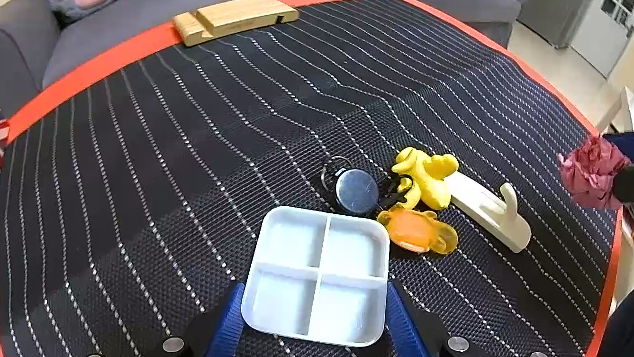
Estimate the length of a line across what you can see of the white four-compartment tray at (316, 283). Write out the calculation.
True span ≈ 5.6 cm
Edges: (309, 340), (328, 214)
Span in pixels = √((328 - 309)² + (340 - 214)²) = 127 px
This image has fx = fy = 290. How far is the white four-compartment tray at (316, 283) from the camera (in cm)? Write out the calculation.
Distance = focal length · true span / span in pixels = 290 · 5.6 / 127 = 12.8 cm
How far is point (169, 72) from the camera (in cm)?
20.9
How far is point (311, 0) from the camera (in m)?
0.317
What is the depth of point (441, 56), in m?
0.256
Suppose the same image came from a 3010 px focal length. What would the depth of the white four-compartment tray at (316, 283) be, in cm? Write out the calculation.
Distance = focal length · true span / span in pixels = 3010 · 5.6 / 127 = 132.7 cm
